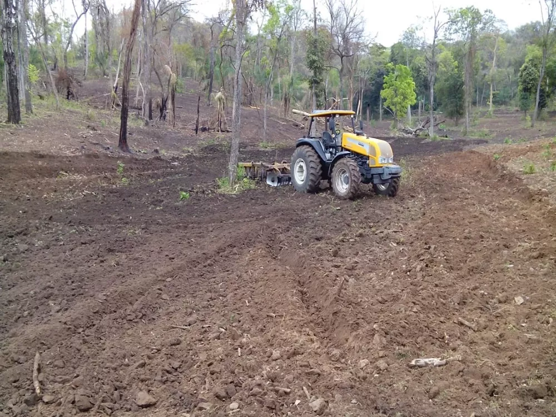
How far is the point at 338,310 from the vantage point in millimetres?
5273

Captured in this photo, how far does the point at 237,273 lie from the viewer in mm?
6391

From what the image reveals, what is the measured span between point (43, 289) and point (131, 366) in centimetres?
219

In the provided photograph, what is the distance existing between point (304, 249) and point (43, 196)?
622 centimetres

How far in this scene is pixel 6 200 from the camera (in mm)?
9500

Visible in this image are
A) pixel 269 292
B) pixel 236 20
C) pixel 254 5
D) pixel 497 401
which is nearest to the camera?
pixel 497 401

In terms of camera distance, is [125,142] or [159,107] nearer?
[125,142]

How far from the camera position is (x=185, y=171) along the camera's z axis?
14297mm

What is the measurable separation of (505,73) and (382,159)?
200ft

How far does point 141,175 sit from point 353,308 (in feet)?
31.3

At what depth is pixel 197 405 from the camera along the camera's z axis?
378 cm

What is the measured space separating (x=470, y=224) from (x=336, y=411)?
19.2ft

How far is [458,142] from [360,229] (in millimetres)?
21619

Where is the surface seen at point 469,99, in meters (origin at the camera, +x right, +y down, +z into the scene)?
(15.54, -8.86, 37.59)

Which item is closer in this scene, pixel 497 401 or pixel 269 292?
pixel 497 401

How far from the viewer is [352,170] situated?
10.0 m

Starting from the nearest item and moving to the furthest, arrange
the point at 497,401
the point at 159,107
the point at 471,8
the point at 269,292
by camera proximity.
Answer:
the point at 497,401
the point at 269,292
the point at 159,107
the point at 471,8

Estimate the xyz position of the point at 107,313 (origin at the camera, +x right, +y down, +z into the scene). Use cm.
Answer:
(-194, 119, 527)

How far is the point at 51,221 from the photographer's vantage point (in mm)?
8391

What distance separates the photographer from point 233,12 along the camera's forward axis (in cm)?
2314

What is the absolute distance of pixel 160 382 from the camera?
4.13 m

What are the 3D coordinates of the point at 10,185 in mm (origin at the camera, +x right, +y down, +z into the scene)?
(-6085, -526, 10555)

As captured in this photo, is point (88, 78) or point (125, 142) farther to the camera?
point (88, 78)
